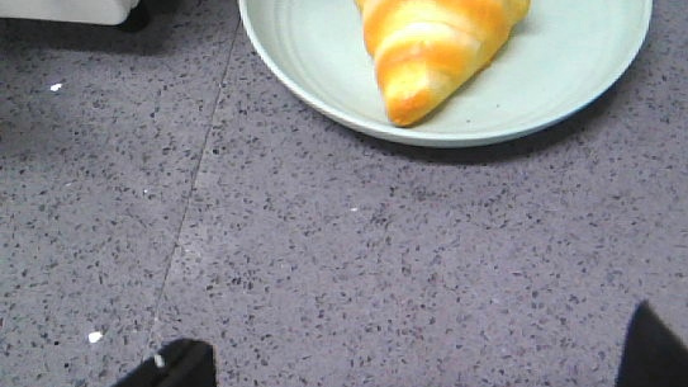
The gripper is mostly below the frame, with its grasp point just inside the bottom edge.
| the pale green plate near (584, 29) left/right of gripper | right |
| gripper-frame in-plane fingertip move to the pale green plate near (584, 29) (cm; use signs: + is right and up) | [9, 4] |
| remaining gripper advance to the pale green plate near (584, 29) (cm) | 22 |
